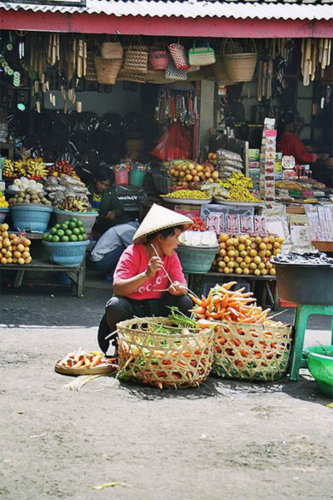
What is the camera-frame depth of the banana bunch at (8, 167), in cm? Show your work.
Edges: (8, 159), (9, 179)
Physical size across the line of sight ≈ 27.1 cm
Apparent size = √((9 − 8)² + (179 − 159)²) = 20 px
Focal length ≈ 820 px
Distance = focal length × physical size / apparent size = 820 × 27.1 / 20 = 1111.1 cm
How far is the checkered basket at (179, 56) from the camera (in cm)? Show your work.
Edges: (174, 43), (182, 70)
Physical size across the line of sight ≈ 37.3 cm
Apparent size = √((182 − 174)² + (70 − 43)²) = 28 px
Distance = focal length × physical size / apparent size = 820 × 37.3 / 28 = 1092.4 cm
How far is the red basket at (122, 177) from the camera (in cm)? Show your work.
Edges: (122, 170), (122, 185)
Physical size across the line of sight ≈ 22.6 cm
Apparent size = 185 − 170 = 15 px
Distance = focal length × physical size / apparent size = 820 × 22.6 / 15 = 1235.5 cm
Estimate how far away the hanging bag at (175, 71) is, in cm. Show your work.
Edges: (169, 57), (169, 80)
Physical size across the line of sight ≈ 30.9 cm
Apparent size = 80 − 57 = 23 px
Distance = focal length × physical size / apparent size = 820 × 30.9 / 23 = 1101.7 cm
